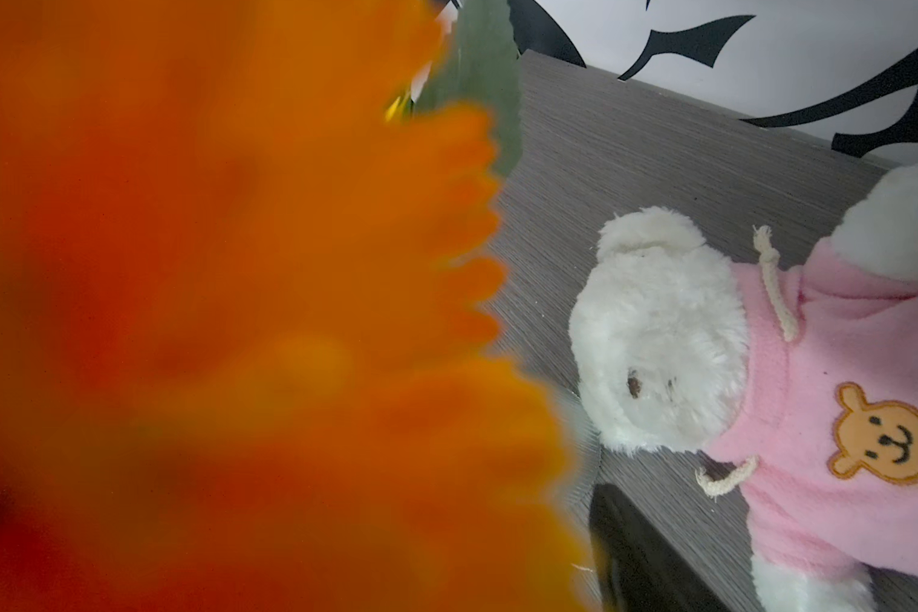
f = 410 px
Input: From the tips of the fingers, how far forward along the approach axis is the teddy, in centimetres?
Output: 10.8
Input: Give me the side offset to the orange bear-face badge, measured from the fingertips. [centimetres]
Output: 17.1 right
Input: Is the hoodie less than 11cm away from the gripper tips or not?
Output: no
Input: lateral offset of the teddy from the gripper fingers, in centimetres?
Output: 9.8 right
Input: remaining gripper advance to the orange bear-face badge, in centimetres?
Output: 5.9
